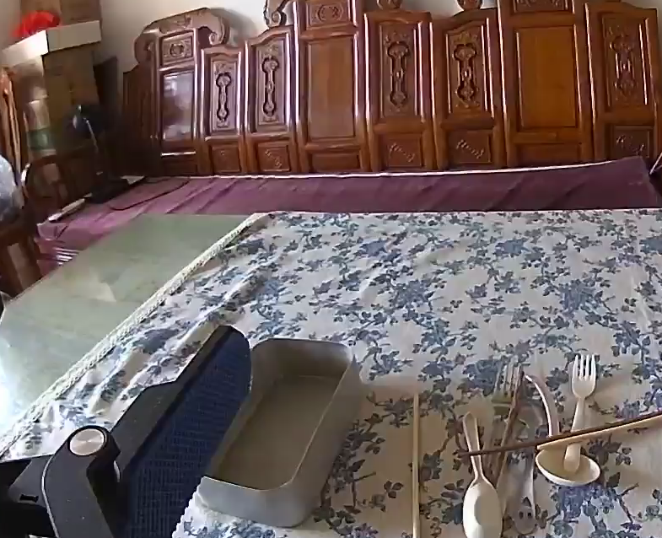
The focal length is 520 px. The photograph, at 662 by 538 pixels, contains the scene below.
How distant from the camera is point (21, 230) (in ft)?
6.075

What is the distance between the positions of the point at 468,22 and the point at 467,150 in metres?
0.404

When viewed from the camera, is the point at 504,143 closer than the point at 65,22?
Yes

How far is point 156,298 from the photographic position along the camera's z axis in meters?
0.859

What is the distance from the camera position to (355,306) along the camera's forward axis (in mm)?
719

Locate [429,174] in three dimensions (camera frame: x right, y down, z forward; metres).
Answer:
(0.294, -0.284, 1.520)

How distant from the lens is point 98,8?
2.069 m

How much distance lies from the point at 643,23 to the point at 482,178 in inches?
26.76

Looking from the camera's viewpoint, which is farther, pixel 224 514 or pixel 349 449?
pixel 349 449

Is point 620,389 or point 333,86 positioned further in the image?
point 333,86

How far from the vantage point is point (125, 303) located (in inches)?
34.03

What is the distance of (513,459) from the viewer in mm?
429

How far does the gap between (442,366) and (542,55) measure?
1169 millimetres

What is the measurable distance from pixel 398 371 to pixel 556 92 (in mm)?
1149

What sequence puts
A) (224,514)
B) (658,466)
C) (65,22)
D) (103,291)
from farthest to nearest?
(65,22) → (103,291) → (224,514) → (658,466)

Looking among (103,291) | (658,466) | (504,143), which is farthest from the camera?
(504,143)

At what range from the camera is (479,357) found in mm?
572

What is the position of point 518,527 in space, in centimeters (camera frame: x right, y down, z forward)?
(13.5, 21.5, 36.5)

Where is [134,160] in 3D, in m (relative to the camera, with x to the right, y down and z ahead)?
(-0.889, -0.436, 2.160)

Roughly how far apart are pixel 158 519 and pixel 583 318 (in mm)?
602

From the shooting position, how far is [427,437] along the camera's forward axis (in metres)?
0.484

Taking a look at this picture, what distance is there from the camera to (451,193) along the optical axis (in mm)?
1343

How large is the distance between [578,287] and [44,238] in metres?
1.806
